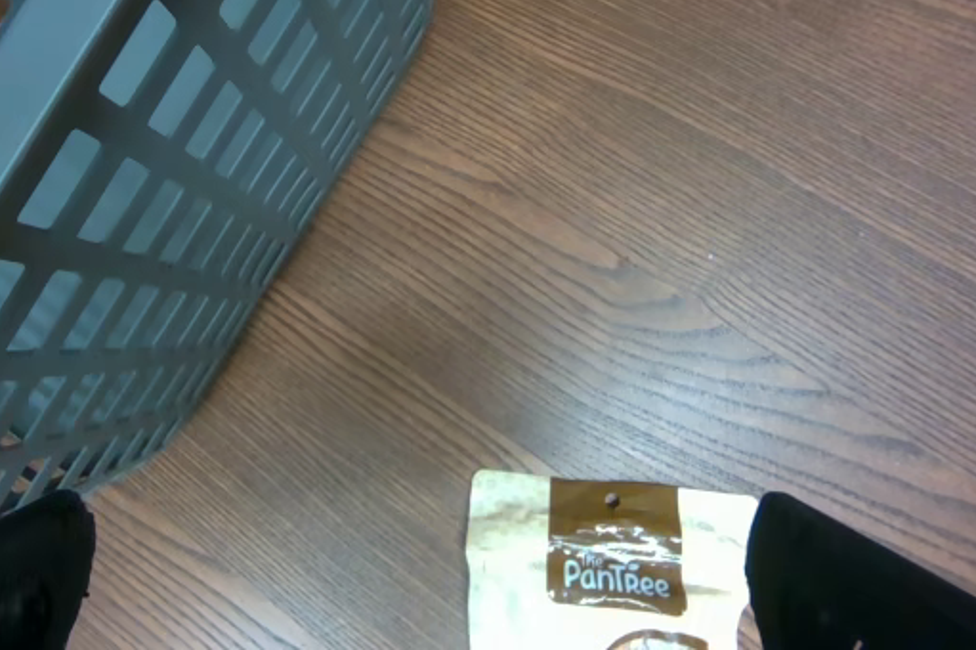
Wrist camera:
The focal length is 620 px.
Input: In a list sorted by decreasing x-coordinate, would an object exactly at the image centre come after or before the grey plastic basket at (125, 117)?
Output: before
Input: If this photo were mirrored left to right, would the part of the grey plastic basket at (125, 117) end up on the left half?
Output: no
